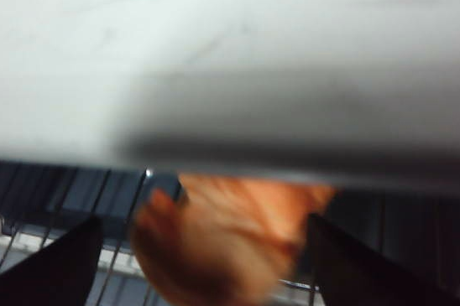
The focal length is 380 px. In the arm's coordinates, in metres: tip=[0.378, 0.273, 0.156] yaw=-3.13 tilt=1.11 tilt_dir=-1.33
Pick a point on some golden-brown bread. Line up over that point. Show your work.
Golden-brown bread: pixel (215, 249)
Spot straight below the gripper: (207, 227)
Gap right in the image ~ -0.003 m
Gap up in the image ~ -0.001 m
Image right, in the arm's axes = (cos(yaw), sin(yaw)) = (cos(-3.13), sin(-3.13)) = (-1.000, -0.012)
Image up, in the arm's axes = (-sin(yaw), cos(yaw)) = (0.012, -1.000)
Move = gap right * image right + gap up * image up = -0.003 * (-1.000, -0.012) + (-0.001) * (0.012, -1.000) = (0.003, 0.001) m
Target = tip + move = (0.378, 0.273) + (0.003, 0.001) = (0.381, 0.274) m
Length of the move = sqrt(0.003**2 + 0.001**2) = 0.003 m
Lined up to begin with (within 0.02 m)? 0.003 < 0.02, so yes
